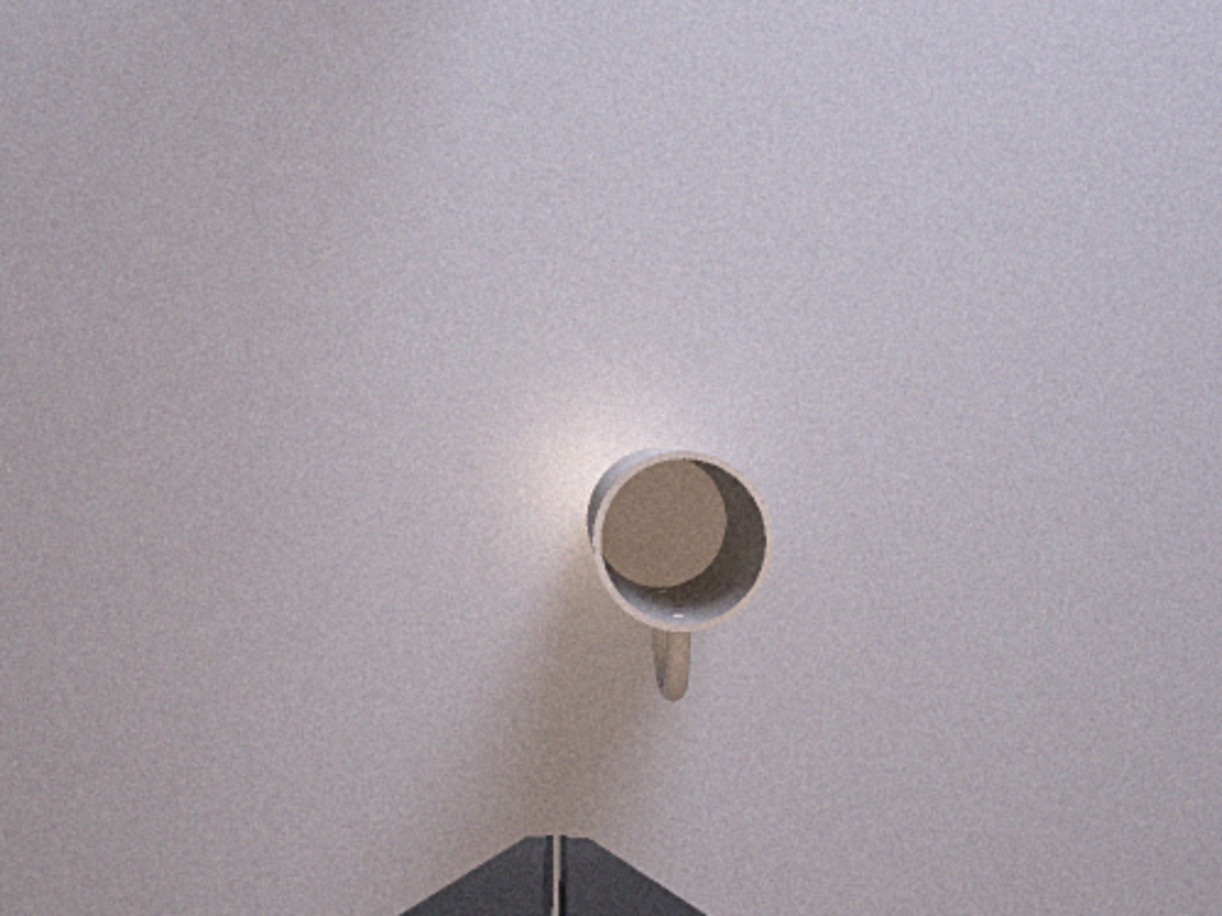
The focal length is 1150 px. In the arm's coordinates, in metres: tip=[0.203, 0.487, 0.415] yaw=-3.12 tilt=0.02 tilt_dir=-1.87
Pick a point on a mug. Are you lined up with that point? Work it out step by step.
Mug: at (679, 547)
Going straight down, the gripper lands at: (560, 548)
Error right in the picture ≈ 0.057 m
Error up in the picture ≈ 0.001 m
Picture right, in the arm's axes = (cos(yaw), sin(yaw)) = (cos(-3.12), sin(-3.12)) = (-1.000, -0.022)
Picture up, in the arm's axes = (-sin(yaw), cos(yaw)) = (0.022, -1.000)
Move = error right * picture right + error up * picture up = 0.057 * (-1.000, -0.022) + 0.001 * (0.022, -1.000) = (-0.057, -0.002) m
Goal = tip + move = (0.203, 0.487) + (-0.057, -0.002) = (0.146, 0.485) m
Distance to move = sqrt((-0.057)^2 + (-0.002)^2) = 0.057 m
Lined up (within 0.02 m)? 0.057 >= 0.02, so no
